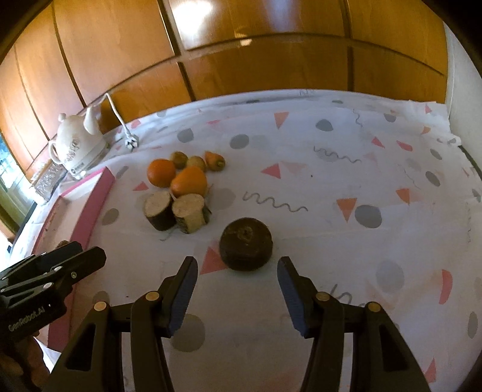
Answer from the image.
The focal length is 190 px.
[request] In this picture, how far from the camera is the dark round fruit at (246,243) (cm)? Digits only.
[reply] 13.4
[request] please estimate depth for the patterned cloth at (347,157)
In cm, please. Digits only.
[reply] 20.3
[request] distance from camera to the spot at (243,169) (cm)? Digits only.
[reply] 22.4
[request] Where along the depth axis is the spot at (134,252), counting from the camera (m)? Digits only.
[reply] 0.170
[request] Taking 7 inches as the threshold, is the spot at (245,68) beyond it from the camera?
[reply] Yes.
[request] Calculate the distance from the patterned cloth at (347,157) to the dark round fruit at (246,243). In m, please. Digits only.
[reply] 0.179
